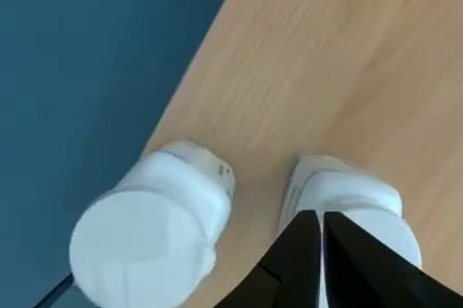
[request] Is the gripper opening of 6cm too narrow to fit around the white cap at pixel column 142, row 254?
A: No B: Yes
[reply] A: No
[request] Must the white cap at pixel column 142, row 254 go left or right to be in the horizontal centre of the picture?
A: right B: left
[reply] A: right
